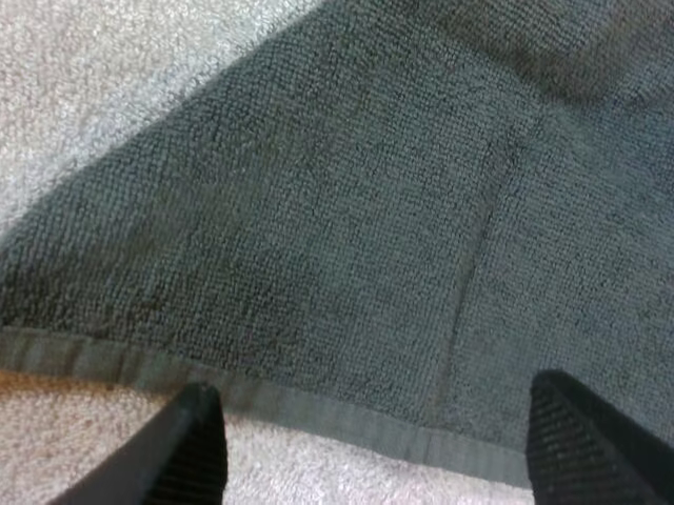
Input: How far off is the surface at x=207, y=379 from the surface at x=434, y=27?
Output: 14.1 cm
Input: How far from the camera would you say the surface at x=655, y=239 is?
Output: 25.2 cm
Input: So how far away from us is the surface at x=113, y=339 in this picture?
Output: 19.4 cm
